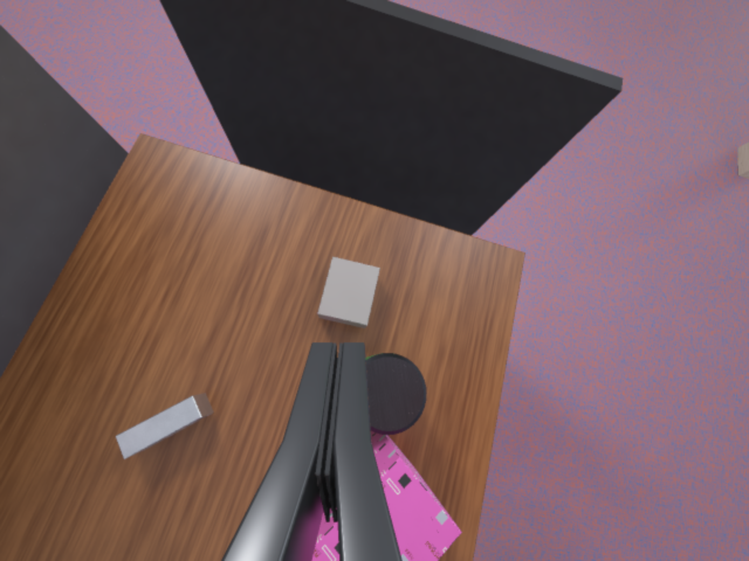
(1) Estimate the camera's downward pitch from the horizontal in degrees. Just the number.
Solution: 75
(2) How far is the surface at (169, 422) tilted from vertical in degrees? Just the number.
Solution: 90
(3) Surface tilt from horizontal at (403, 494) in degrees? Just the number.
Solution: 0
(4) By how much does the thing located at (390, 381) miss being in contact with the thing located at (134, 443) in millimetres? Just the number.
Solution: 156
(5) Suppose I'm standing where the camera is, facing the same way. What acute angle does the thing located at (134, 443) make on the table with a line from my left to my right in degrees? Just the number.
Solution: 29
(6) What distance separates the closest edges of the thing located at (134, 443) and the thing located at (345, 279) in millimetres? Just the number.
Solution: 158
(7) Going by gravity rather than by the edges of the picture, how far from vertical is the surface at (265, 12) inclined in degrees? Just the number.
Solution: 0
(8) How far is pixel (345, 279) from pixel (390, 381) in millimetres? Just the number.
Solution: 145
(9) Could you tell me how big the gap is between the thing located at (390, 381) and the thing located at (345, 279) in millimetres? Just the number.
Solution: 36
